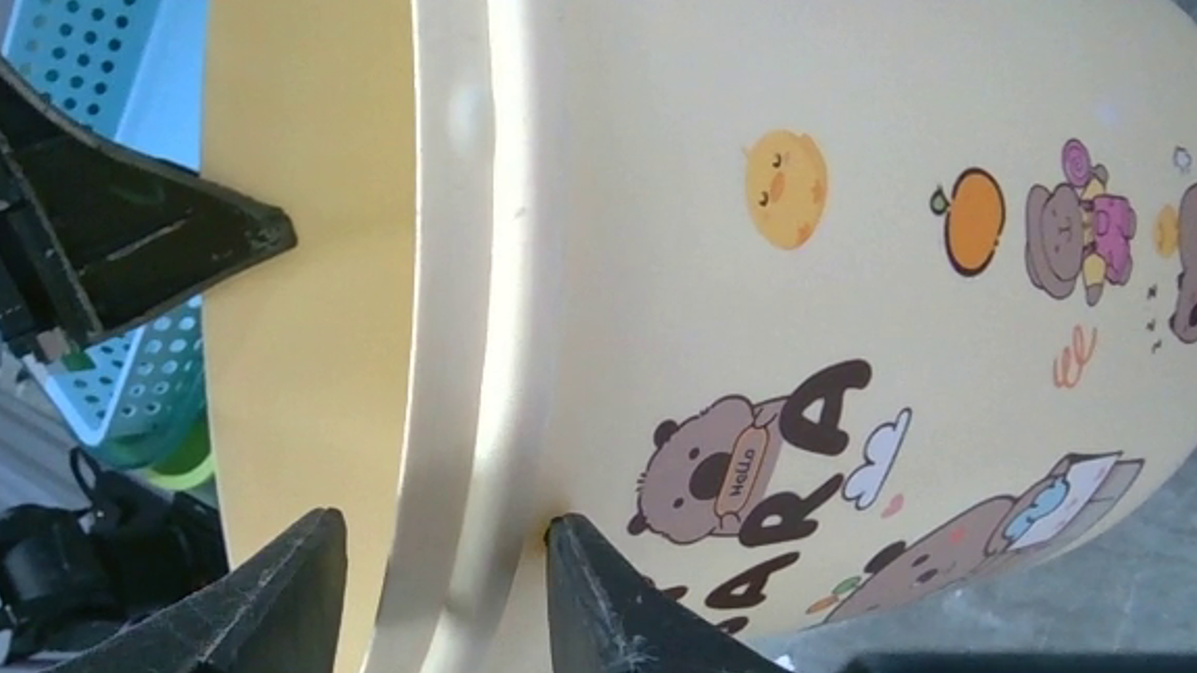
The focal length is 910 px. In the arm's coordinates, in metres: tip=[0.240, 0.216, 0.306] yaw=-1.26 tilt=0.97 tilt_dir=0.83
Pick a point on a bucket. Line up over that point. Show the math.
Bucket: pixel (831, 234)
Spot straight below the gripper: (445, 530)
Offset right in the image ≈ 0.048 m
Offset up in the image ≈ 0.050 m
Image right, in the arm's axes = (cos(yaw), sin(yaw)) = (cos(-1.26), sin(-1.26)) = (0.306, -0.952)
Image up, in the arm's axes = (-sin(yaw), cos(yaw)) = (0.952, 0.306)
Move = offset right × image right + offset up × image up = 0.048 × (0.306, -0.952) + 0.050 × (0.952, 0.306) = (0.062, -0.030) m
New position = tip + move = (0.240, 0.216) + (0.062, -0.030) = (0.302, 0.186) m
Distance to move = √(0.062² + (-0.030)²) = 0.069 m
Already lined up (within 0.02 m)? 0.069 ≥ 0.02, so no
